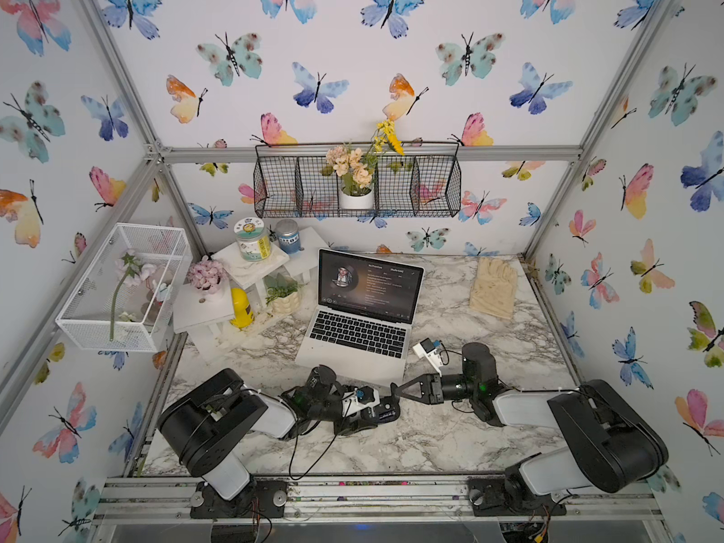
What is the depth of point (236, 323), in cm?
100.8
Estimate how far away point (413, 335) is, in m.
1.025
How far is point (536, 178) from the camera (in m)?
1.033
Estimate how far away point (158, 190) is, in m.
1.001
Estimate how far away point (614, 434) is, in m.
0.466
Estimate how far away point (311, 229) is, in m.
1.087
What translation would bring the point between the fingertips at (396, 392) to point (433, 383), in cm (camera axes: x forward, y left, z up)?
-4.8, -7.4, 3.5
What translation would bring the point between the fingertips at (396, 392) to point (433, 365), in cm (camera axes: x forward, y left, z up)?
-1.3, -8.3, 6.6
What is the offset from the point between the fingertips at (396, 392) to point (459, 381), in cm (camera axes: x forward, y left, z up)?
-3.4, -13.4, 3.6
